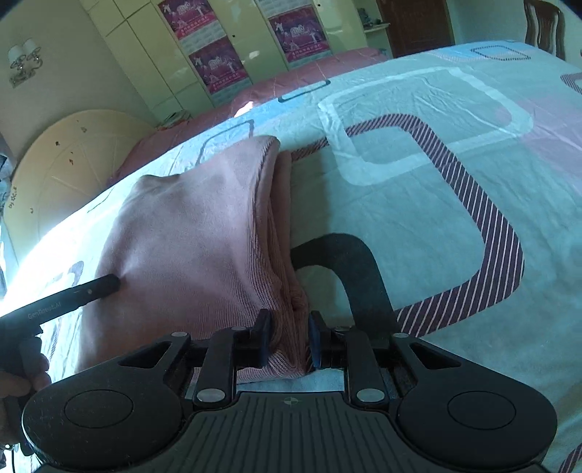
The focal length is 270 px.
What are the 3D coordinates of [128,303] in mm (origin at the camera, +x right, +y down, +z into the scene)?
(-129, 41, 186)

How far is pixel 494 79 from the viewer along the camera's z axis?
0.265 m

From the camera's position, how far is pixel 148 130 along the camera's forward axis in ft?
6.734

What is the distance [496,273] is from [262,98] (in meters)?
1.505

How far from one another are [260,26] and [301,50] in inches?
16.51

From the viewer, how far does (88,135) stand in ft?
4.461

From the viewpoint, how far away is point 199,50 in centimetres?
181.0

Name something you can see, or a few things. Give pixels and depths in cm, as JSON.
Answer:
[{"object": "pink ribbed garment", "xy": [189, 237], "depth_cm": 21.3}, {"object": "cream headboard", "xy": [69, 164], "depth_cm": 120.0}]

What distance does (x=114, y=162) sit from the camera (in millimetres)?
1597

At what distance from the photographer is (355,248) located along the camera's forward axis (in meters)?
0.203

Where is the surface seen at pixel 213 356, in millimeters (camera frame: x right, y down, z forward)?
(-22, 30, 73)

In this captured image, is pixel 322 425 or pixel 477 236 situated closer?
pixel 322 425

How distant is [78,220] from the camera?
1.988 feet

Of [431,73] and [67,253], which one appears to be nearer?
[431,73]

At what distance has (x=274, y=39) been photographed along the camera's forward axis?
5.928 ft

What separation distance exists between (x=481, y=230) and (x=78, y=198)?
1.813 metres

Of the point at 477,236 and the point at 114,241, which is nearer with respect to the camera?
the point at 477,236

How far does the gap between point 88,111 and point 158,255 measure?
6.715 ft
